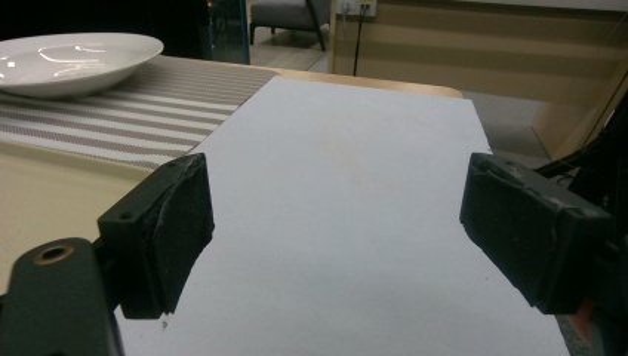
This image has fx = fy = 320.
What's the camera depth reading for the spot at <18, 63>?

It's roughly 385mm from the lens.

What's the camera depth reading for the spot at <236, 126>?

It's roughly 308mm from the lens.

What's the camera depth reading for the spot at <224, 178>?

It's roughly 239mm from the lens.

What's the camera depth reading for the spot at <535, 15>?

It's roughly 1196mm from the lens.

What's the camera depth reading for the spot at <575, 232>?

It's roughly 63mm from the lens.

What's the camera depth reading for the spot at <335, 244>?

It's roughly 188mm from the lens.

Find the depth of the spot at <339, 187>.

Approximately 233mm.

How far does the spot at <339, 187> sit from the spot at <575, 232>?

It comes to 173mm.

